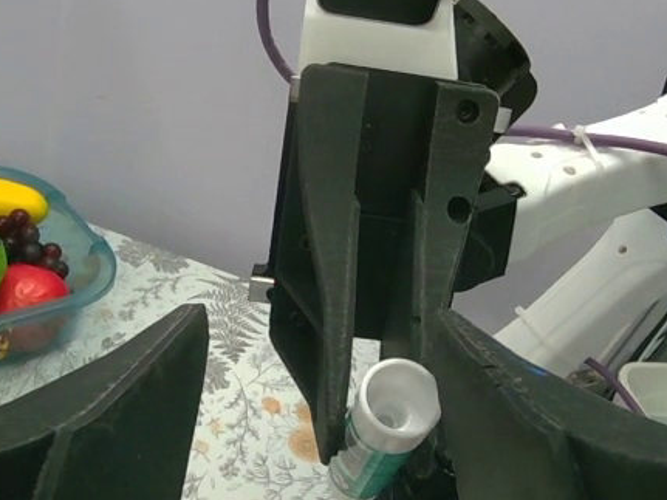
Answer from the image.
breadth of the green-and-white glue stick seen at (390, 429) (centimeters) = 2
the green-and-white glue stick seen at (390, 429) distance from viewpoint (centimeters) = 15
